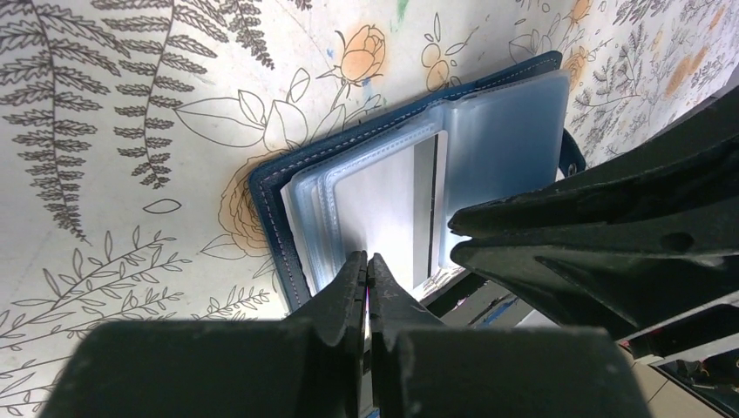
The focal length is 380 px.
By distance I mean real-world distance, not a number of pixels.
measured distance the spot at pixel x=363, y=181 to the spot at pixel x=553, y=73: 100 millimeters
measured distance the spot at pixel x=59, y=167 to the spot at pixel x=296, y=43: 67 millimeters
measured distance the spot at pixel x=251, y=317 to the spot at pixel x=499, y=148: 128 millimeters
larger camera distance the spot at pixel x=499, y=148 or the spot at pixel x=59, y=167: the spot at pixel x=499, y=148
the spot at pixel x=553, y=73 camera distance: 162 millimeters
